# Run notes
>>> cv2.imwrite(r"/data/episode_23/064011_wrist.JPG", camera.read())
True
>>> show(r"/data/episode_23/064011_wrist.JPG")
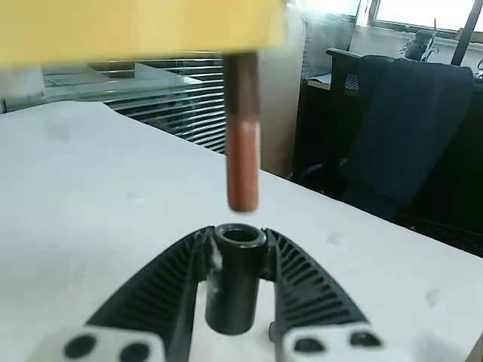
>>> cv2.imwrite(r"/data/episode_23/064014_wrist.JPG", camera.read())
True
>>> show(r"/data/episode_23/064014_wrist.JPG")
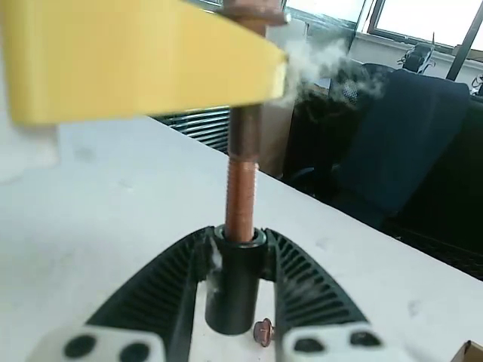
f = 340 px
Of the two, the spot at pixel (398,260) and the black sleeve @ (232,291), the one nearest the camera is the black sleeve @ (232,291).
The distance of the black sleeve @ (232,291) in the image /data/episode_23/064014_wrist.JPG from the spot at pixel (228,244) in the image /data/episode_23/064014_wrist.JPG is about 17 mm.
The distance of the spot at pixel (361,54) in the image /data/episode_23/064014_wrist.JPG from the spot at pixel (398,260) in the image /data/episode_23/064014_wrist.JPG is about 2222 mm.
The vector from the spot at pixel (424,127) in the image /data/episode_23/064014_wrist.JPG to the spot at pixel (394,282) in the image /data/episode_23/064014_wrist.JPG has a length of 216 mm.
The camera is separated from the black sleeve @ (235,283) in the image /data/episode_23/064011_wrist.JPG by 121 mm.
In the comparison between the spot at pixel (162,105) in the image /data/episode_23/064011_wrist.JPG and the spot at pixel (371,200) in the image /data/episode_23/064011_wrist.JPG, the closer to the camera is the spot at pixel (371,200) in the image /data/episode_23/064011_wrist.JPG.
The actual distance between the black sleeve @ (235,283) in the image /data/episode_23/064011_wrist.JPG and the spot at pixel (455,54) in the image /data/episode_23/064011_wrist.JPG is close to 1657 mm.
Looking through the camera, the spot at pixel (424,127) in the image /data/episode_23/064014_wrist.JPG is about 454 mm away.
